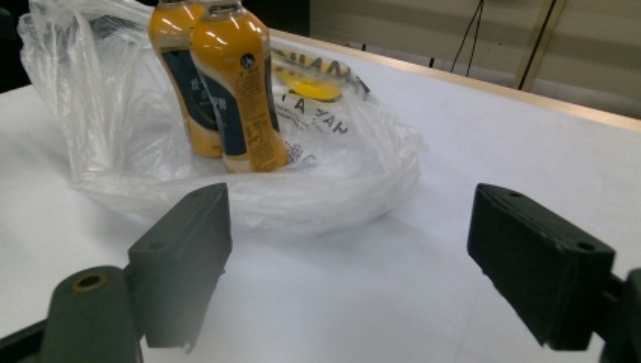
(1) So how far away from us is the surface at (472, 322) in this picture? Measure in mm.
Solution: 199
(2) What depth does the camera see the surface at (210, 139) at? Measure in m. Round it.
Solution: 0.30
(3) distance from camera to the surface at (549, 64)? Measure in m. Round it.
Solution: 1.30
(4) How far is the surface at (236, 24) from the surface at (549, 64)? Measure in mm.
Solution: 1499
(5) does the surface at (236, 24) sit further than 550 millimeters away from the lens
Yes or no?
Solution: no
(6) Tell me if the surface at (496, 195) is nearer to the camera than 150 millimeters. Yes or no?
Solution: yes
